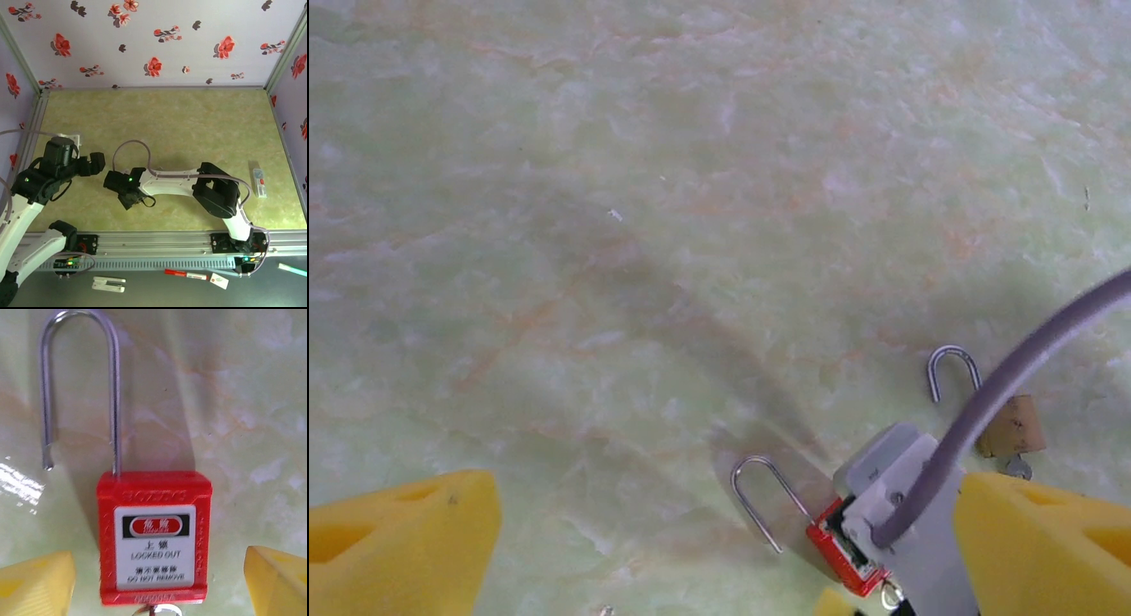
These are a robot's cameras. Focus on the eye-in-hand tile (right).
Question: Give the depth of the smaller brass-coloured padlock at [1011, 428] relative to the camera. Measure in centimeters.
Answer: 35.1 cm

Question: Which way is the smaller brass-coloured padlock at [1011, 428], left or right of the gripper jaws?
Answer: right

